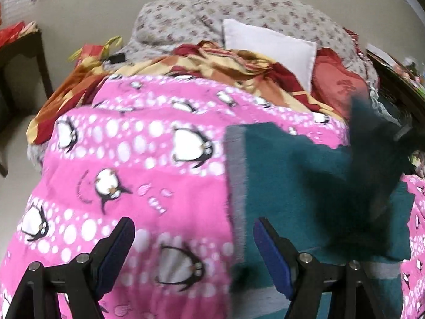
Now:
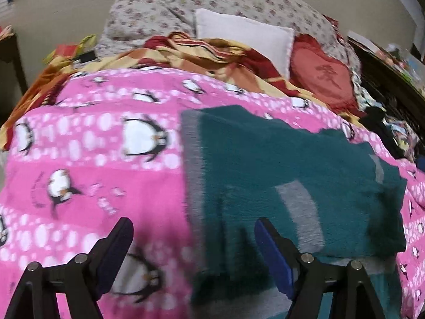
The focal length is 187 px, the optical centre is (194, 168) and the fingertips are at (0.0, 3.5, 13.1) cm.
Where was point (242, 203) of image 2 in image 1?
[276, 207]
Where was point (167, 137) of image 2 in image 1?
[213, 147]
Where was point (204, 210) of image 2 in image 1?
[246, 211]
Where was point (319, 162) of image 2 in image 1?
[337, 176]
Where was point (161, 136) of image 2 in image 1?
[208, 145]
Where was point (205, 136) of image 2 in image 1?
[248, 149]
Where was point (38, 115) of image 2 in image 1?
[83, 116]
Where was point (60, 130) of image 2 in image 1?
[108, 132]
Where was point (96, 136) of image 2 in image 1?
[146, 141]
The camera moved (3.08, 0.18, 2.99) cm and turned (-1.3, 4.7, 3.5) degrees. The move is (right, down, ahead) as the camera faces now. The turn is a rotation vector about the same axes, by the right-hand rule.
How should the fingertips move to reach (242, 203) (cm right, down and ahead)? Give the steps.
In image 1: (276, 207)
Lens distortion: too large to triangulate
Depth by eye ≈ 15.9 cm
Right of the camera = (x − centre x) × depth / focal length = (242 − 194) × 15.9 / 187 = 4.1 cm
Down from the camera = (y − centre y) × depth / focal length = (203 − 168) × 15.9 / 187 = 3.0 cm
Offset = (right, down, depth) − fingertips = (4.1, 3.0, 15.9) − (0.0, 3.5, 13.1) = (4.1, -0.5, 2.8) cm
If I closed now, would that point be between the fingertips? no
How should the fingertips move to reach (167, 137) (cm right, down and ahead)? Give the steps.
In image 1: (213, 147)
Lens distortion: small
Corrected for the turn = (213, 147) rotated by (1.3, -4.7, -3.5) degrees = (196, 142)
Shift in x = 196 − 167 = 29 px
Pixels from centre = 196 − 194 = 2 px
Depth = (focal length × move right − pixels from centre × move ahead) / shift = (187 × 3.08 − 2 × 2.99) / 29 = (575.96 − 5.98) / 29 = 569.98 / 29 = 19.7 cm
Right of the camera = (x − centre x) × depth / focal length = (167 − 194) × 19.7 / 187 = -2.8 cm
Down from the camera = (y − centre y) × depth / focal length = (137 − 168) × 19.7 / 187 = -3.3 cm
Offset = (right, down, depth) − fingertips = (-2.8, -3.3, 19.7) − (0.0, 3.5, 13.1) = (-2.8, -6.8, 6.6) cm
If I closed now, would that point be between the fingertips? no
